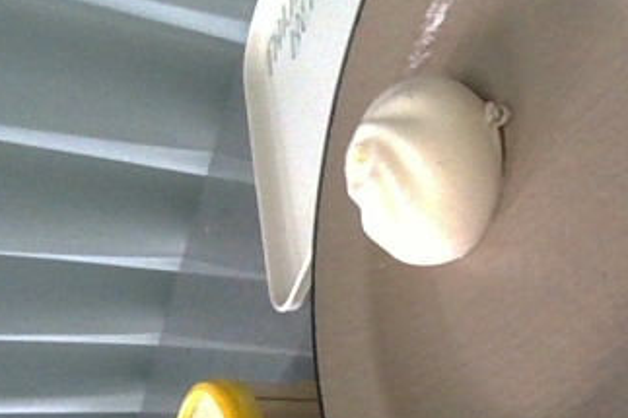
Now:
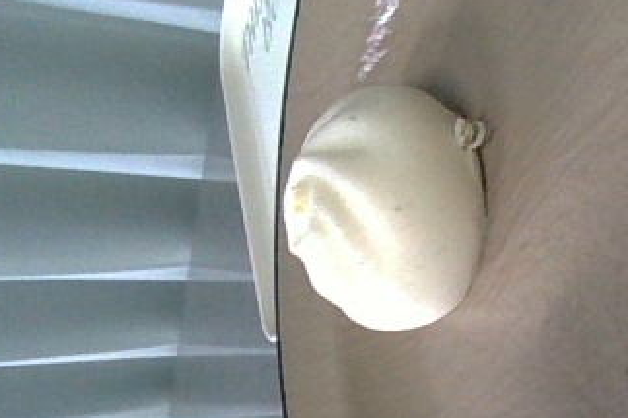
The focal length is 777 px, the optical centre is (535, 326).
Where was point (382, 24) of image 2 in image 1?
[429, 32]
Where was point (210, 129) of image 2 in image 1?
[222, 128]
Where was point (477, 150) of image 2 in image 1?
[500, 128]
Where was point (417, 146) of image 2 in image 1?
[457, 119]
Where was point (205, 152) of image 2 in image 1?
[213, 150]
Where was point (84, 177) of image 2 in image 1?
[92, 164]
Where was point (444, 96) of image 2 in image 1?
[476, 88]
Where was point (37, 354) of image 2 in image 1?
[22, 332]
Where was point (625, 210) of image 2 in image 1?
[610, 167]
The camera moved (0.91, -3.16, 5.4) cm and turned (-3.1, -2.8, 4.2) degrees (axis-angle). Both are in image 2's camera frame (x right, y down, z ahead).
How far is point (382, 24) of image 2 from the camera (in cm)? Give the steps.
Match in image 1: (429, 32)
Lens distortion: small
With the camera's turn undone = (429, 32) rotated by (3.1, 2.8, -4.2) degrees = (442, -8)
Shift in x = 442 - 382 = 60 px
Pixels from centre = 442 - 535 = -93 px
Depth = (focal length · move right - pixels from centre · move ahead) / shift = (777 · 0.91 - (-93) · 5.4) / 60 = (707.07 - (-502.2)) / 60 = 1209.27 / 60 = 20.2 cm
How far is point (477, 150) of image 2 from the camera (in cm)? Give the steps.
Match in image 1: (500, 128)
Lens distortion: small
With the camera's turn undone = (500, 128) rotated by (3.1, 2.8, -4.2) degrees = (522, 85)
Shift in y = 85 - 150 = -65 px
Pixels from centre = 85 - 326 = -241 px
Depth = (focal length · move down - pixels from centre · move ahead) / shift = (777 · (-3.16) - (-241) · 5.4) / (-65) = (-2455.32 - (-1301.4)) / (-65) = -1153.92 / (-65) = 17.8 cm
